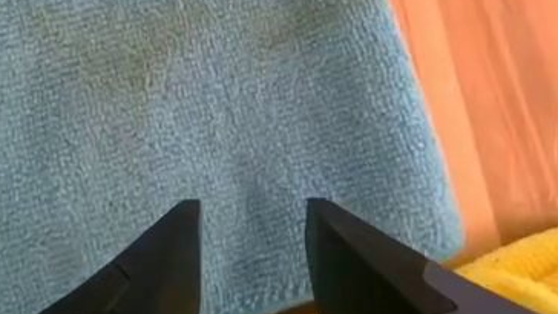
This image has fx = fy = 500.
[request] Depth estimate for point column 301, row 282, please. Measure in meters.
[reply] Roughly 0.143 m from the viewpoint.
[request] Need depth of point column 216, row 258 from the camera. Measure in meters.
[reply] Roughly 0.141 m.
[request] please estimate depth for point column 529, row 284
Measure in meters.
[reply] About 0.148 m.
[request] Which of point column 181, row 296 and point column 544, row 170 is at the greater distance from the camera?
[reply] I'd go with point column 544, row 170.
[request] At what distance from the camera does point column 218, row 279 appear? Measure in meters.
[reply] Roughly 0.141 m.
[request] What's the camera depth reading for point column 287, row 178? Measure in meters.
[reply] It's roughly 0.146 m from the lens.
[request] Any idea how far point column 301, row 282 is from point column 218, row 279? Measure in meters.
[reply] Just about 0.023 m.
